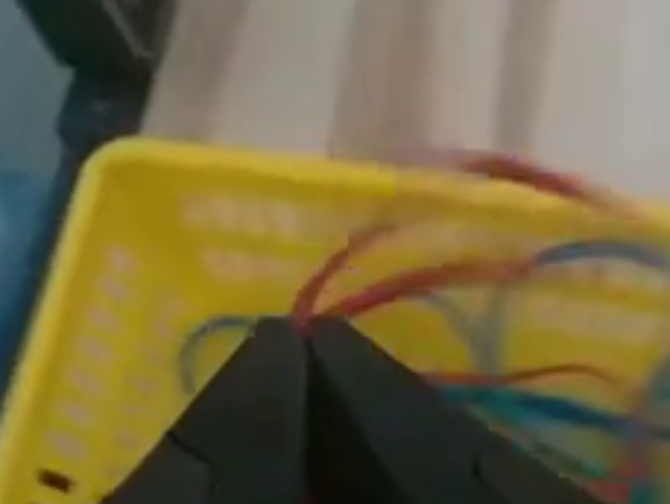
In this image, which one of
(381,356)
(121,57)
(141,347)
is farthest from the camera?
(121,57)

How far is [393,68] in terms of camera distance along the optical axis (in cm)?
26.6

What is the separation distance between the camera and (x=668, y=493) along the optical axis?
0.695ft

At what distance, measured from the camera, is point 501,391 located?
220 mm

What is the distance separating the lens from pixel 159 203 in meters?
0.208

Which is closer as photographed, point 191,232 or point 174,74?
point 191,232

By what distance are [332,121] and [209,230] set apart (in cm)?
6.0

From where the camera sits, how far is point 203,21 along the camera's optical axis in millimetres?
278

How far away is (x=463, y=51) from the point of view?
266mm

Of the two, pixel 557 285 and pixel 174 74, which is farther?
pixel 174 74

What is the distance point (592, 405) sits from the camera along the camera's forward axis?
21.9 cm

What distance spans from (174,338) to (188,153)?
5.5 cm

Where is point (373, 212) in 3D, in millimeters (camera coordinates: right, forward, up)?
(7, 198, 8)

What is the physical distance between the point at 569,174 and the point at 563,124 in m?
0.014

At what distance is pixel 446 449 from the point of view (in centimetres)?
7.5

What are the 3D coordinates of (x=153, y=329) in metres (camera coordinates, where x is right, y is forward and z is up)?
(-0.043, 0.223, -0.018)

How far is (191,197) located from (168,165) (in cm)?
1.1

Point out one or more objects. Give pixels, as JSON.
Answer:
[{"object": "red band", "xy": [411, 279]}]
